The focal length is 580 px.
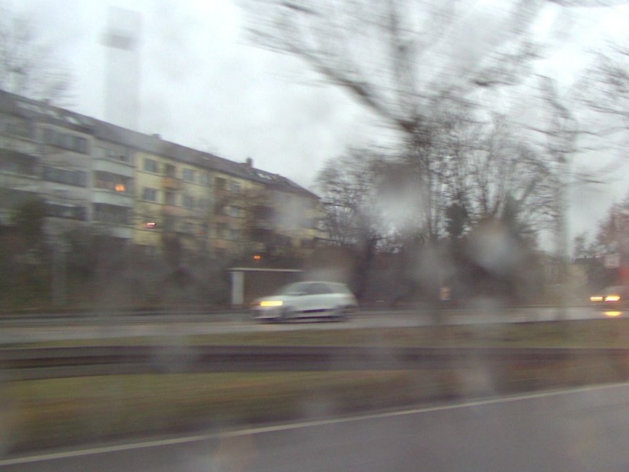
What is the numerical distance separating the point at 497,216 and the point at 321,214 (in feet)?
45.7

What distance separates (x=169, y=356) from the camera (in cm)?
647

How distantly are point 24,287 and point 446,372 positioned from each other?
29.5m

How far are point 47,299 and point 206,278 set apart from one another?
331 inches

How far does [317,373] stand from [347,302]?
14782mm

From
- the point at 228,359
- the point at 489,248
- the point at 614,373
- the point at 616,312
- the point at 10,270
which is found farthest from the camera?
the point at 489,248

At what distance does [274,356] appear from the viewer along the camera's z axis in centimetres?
699

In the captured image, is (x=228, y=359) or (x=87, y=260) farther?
(x=87, y=260)

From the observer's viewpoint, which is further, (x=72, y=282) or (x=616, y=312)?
(x=72, y=282)

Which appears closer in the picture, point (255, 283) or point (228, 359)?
point (228, 359)

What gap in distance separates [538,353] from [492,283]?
36.8m

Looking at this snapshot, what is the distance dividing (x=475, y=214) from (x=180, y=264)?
2312 centimetres

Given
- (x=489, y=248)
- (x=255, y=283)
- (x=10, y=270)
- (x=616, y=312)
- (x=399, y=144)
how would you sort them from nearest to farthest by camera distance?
(x=399, y=144) → (x=616, y=312) → (x=10, y=270) → (x=255, y=283) → (x=489, y=248)

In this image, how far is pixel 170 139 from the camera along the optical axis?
3706 centimetres

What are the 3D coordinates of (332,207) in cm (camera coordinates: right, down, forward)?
(117, -170, 3643)

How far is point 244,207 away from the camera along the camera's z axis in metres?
40.9

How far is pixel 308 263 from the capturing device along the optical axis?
1524 inches

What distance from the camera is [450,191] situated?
4359cm

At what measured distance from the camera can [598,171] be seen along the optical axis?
52.7 feet

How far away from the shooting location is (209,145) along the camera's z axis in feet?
119

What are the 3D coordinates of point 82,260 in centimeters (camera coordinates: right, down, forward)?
(-1312, 139, 3460)

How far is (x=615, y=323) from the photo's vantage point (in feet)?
58.3

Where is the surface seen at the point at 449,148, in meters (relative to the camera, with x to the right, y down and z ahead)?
(2.72, -1.69, 11.63)
